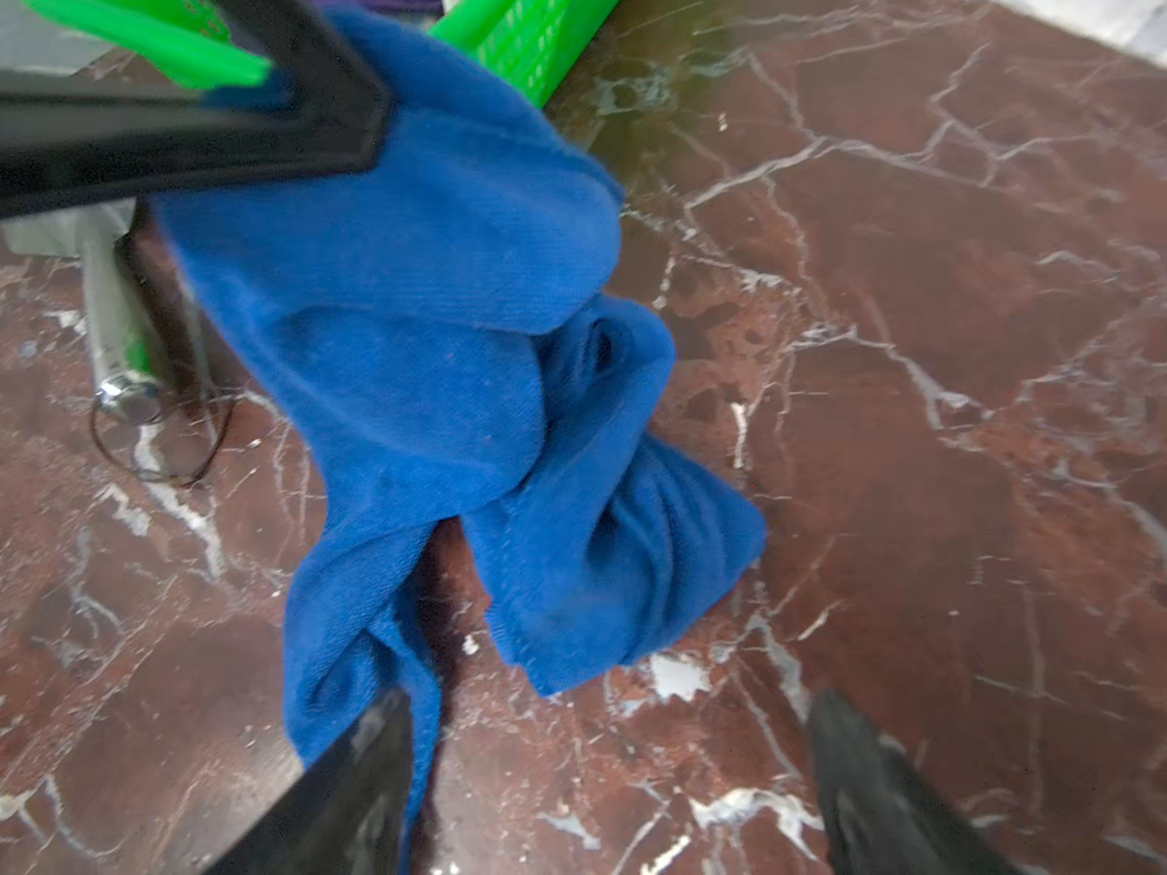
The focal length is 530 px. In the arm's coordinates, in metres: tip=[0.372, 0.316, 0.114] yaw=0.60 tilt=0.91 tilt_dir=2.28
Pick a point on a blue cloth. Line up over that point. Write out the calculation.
Blue cloth: at (397, 292)
Spot straight below the gripper: (636, 693)
Error right in the image ≈ -0.036 m
Error up in the image ≈ 0.071 m
Image right, in the arm's axes = (cos(yaw), sin(yaw)) = (cos(0.60), sin(0.60)) = (0.825, 0.565)
Image up, in the arm's axes = (-sin(yaw), cos(yaw)) = (-0.565, 0.825)
Move = error right × image right + error up × image up = -0.036 × (0.825, 0.565) + 0.071 × (-0.565, 0.825) = (-0.070, 0.038) m
New position = tip + move = (0.372, 0.316) + (-0.070, 0.038) = (0.302, 0.354) m
Length of the move = √((-0.070)² + 0.038²) = 0.080 m
Lined up already (within 0.02 m)? 0.080 ≥ 0.02, so no
